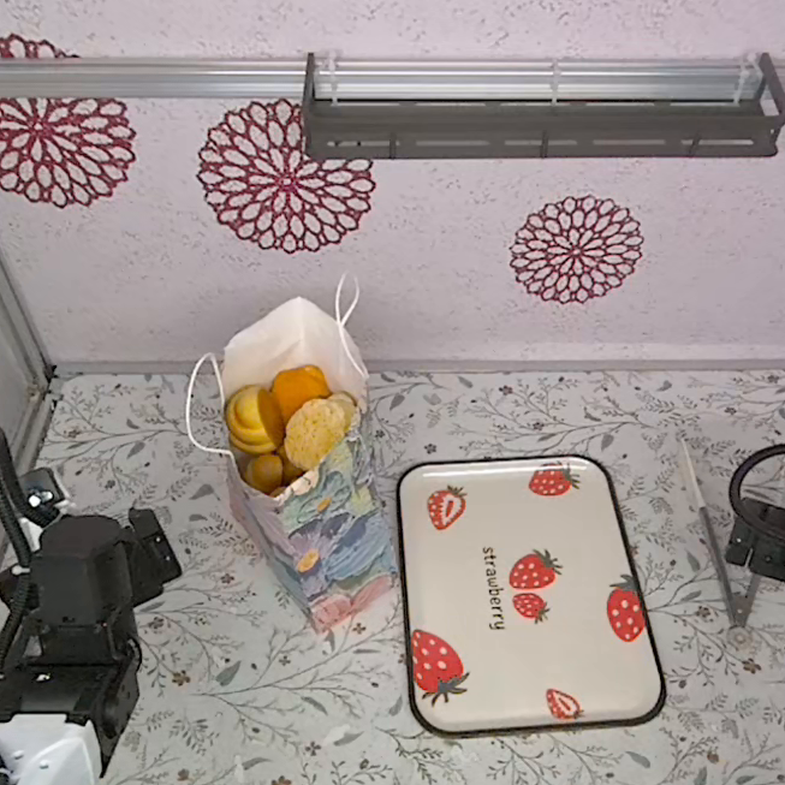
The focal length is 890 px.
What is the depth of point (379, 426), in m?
1.176
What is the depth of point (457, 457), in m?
1.150
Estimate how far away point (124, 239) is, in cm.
112.0
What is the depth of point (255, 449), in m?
0.937
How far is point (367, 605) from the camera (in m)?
0.992
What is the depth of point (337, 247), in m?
1.140
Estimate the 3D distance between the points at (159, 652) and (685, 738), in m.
0.562
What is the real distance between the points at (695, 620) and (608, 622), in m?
0.100
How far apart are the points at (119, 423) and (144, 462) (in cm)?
7.4
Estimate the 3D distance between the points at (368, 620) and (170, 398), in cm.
44.8
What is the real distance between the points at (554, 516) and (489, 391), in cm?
22.5
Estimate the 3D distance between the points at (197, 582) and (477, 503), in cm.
34.5
